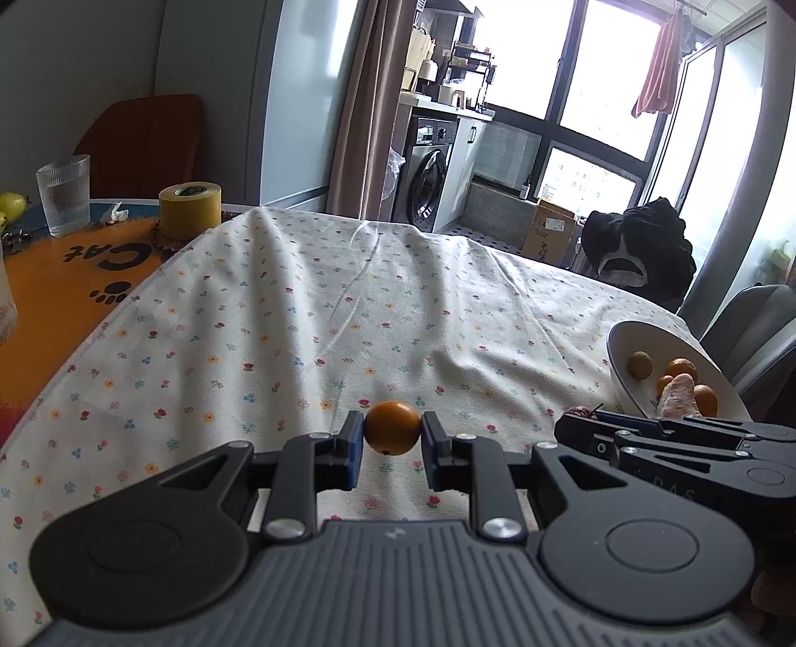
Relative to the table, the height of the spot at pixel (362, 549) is 11.6 centimeters.
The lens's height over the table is 17.8 centimeters.
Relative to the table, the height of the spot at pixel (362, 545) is 11.6 centimeters.
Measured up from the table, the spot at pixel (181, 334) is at 0.0 centimeters.
